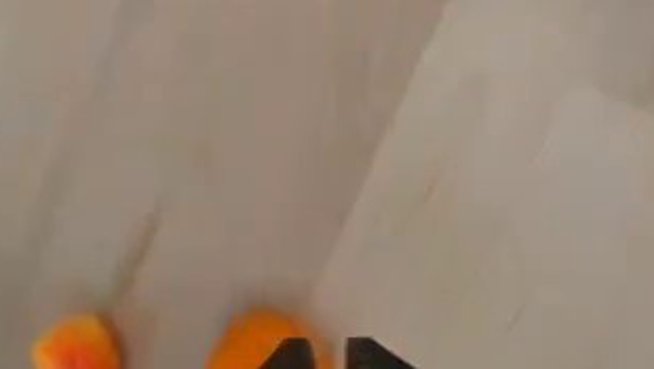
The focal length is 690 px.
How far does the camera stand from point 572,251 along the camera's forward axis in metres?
0.228

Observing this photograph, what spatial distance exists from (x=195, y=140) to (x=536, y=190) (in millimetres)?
117

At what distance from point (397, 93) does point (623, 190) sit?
78mm

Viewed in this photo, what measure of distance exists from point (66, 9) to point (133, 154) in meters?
0.059

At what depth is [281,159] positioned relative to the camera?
23.8cm

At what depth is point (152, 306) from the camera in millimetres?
245

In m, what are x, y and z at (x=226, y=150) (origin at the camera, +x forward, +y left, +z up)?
(0.240, 0.036, 0.012)

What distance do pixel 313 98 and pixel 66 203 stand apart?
10.0cm

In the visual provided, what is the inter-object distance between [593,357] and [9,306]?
0.213 m

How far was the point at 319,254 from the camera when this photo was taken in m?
0.237

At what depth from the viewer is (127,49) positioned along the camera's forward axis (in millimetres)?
244

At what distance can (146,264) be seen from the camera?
24.5 centimetres

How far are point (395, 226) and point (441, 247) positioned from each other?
17 mm

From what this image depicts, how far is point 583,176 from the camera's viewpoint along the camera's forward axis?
227mm

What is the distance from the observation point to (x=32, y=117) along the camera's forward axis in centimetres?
24.9

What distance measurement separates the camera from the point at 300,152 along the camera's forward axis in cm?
23.7

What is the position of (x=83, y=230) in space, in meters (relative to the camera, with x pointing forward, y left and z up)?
(0.247, 0.092, -0.017)

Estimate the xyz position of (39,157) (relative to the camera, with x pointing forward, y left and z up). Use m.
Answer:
(0.249, 0.109, 0.011)
